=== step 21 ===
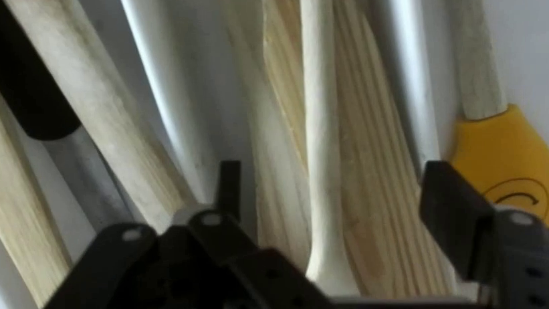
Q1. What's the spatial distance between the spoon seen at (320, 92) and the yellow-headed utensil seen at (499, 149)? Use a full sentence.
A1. Going straight from the spoon seen at (320, 92) to the yellow-headed utensil seen at (499, 149) covers 9.9 centimetres.

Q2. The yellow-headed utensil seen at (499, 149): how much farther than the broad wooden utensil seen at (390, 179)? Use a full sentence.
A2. Taking the broad wooden utensil seen at (390, 179) as the reference, the yellow-headed utensil seen at (499, 149) is farther away by 3.0 centimetres.

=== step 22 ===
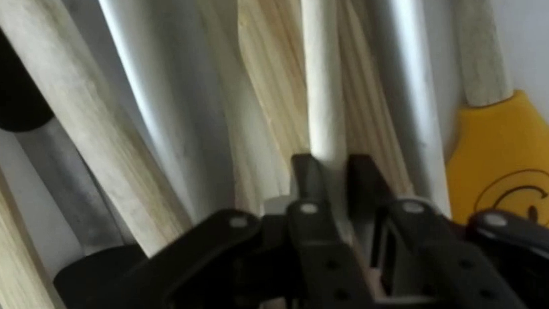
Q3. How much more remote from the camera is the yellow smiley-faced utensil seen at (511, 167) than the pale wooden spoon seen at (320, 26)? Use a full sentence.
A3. The extra depth of the yellow smiley-faced utensil seen at (511, 167) over the pale wooden spoon seen at (320, 26) is 6.4 centimetres.

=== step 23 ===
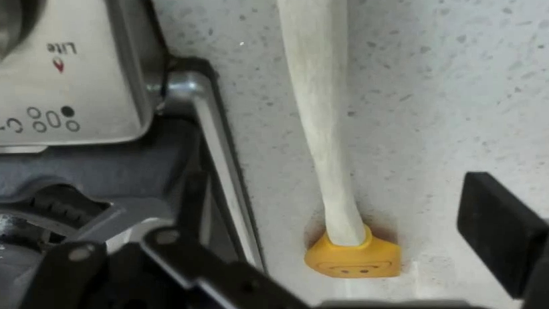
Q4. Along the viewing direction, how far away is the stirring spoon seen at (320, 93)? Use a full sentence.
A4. Along the camera's viewing axis, the stirring spoon seen at (320, 93) is 16.6 centimetres out.

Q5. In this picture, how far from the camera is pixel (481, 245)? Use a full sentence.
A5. Pixel (481, 245) has a depth from the camera of 14.8 centimetres.

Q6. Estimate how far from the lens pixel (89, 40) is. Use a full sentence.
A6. Pixel (89, 40) is at a depth of 13.7 centimetres.

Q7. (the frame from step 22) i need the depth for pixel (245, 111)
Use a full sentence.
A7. Measured from the camera, pixel (245, 111) is 17.8 centimetres away.

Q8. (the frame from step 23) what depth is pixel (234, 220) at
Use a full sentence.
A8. Pixel (234, 220) is at a depth of 24.8 centimetres.

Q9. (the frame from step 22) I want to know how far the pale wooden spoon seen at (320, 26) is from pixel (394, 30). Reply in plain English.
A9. Straight-line distance, the pale wooden spoon seen at (320, 26) to pixel (394, 30): 3.1 centimetres.

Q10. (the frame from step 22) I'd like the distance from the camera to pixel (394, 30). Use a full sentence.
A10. Pixel (394, 30) lies at roughly 16.8 centimetres from the camera.

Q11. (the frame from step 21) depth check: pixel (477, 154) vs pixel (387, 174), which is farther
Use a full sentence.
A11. Of pixel (477, 154) and pixel (387, 174), the camera is farther from pixel (477, 154).

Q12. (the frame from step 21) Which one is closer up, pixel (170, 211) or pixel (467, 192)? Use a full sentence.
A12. Weighing pixel (170, 211) against pixel (467, 192) for camera distance, the nearer is pixel (467, 192).

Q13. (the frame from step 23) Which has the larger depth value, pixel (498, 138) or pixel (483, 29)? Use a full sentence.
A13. Of pixel (498, 138) and pixel (483, 29), the more distant from the viewpoint is pixel (498, 138).

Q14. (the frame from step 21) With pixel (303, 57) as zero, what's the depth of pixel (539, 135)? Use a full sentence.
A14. Measured from the camera, pixel (539, 135) sits behind pixel (303, 57) by 5.7 centimetres.

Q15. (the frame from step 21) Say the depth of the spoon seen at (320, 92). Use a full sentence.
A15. The camera is separated from the spoon seen at (320, 92) by 17.5 centimetres.

